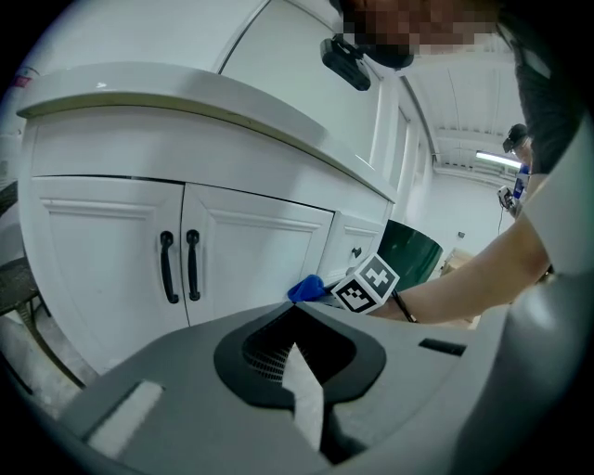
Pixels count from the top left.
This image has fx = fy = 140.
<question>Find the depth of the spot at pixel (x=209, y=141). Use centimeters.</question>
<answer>14.7 centimetres</answer>
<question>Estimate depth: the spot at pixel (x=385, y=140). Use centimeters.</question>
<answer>126.4 centimetres</answer>
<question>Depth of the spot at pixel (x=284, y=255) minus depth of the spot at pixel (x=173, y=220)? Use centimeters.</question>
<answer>12.9 centimetres</answer>
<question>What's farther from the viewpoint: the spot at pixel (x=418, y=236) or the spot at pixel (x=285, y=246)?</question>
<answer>The spot at pixel (x=418, y=236)</answer>
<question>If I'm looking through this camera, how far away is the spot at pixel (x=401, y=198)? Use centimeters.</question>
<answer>203.4 centimetres</answer>
